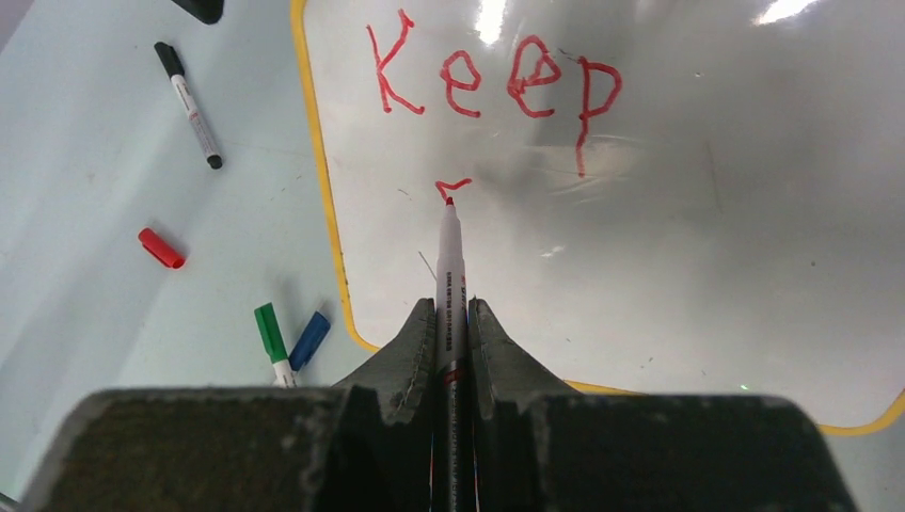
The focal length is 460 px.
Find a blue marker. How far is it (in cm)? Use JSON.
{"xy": [315, 331], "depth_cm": 31.9}
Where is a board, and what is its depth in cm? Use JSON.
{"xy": [654, 139], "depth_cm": 18.4}
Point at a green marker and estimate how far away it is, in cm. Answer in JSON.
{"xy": [265, 317], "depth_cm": 31.0}
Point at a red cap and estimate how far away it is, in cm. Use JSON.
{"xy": [158, 248], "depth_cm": 35.7}
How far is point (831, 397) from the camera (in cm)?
22.7
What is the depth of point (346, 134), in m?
0.216
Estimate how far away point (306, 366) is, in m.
0.320
